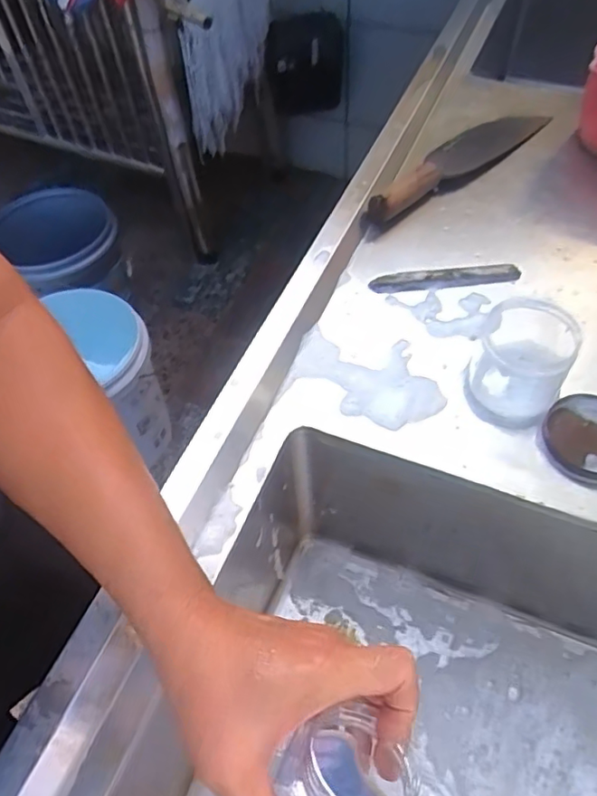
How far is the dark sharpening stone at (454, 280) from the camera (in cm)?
66.1
